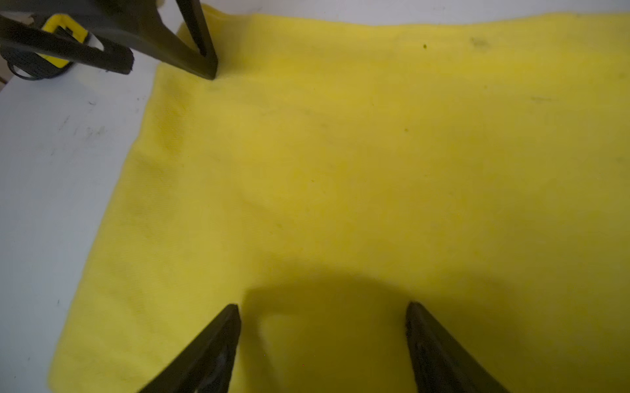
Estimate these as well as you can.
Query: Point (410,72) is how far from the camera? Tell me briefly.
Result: Estimated at 0.124 m.
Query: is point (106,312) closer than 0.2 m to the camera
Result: yes
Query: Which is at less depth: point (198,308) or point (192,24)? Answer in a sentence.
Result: Pretty sure it's point (198,308).
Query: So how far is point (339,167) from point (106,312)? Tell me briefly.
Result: roughly 0.136 m
